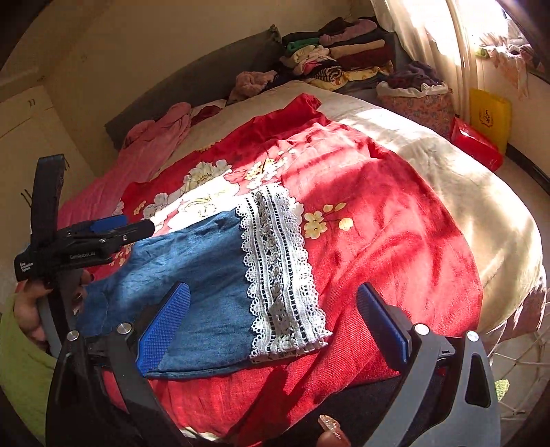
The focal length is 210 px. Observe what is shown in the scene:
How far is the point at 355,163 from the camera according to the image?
29.7 centimetres

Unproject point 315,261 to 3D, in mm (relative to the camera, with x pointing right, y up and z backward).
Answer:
(41, -35, -202)

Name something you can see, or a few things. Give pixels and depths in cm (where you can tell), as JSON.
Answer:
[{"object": "lace hem", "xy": [278, 275]}, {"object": "laundry basket", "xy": [419, 100], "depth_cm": 89.7}, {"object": "red box", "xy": [475, 143]}, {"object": "denim", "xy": [192, 272], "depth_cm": 25.7}]

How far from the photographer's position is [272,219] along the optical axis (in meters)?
0.242

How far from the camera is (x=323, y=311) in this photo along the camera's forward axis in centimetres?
16.4

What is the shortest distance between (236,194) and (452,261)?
346 millimetres

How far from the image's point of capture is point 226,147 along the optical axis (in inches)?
21.14

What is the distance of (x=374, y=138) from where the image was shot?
0.344 metres

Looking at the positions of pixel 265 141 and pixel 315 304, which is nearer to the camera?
pixel 315 304

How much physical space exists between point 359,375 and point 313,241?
14.3 centimetres

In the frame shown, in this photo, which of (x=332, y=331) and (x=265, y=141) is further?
(x=265, y=141)

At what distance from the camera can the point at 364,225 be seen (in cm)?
21.0

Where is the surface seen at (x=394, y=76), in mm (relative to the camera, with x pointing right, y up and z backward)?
(853, 1051, -1011)

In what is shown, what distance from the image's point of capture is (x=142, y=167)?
0.825 meters

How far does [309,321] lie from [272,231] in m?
0.112

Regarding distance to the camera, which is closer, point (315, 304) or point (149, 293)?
point (315, 304)

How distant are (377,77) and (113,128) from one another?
8.950 feet

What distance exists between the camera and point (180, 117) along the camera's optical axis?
1448mm
